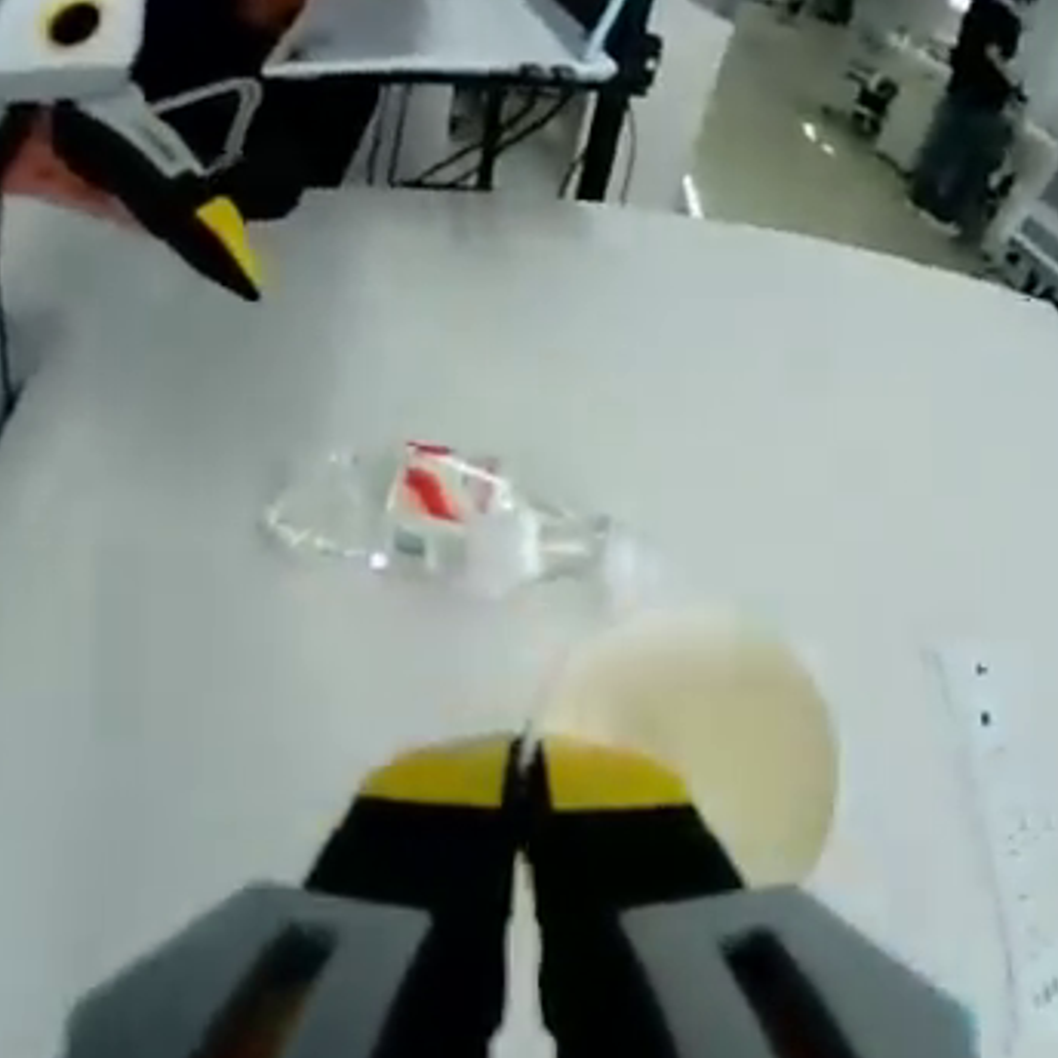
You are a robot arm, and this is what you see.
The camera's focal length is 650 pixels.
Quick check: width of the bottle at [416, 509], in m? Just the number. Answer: 0.057
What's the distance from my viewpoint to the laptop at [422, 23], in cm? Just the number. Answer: 47.1
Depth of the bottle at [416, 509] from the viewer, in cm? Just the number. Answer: 27.2
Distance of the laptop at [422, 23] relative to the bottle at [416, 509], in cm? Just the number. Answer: 45.0
